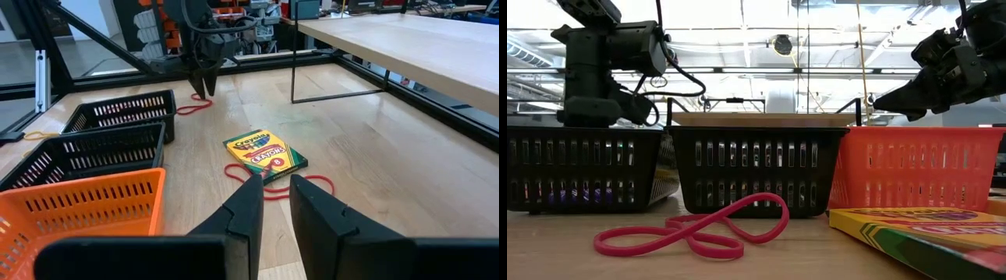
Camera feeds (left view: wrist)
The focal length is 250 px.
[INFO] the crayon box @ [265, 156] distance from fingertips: 22.6 centimeters
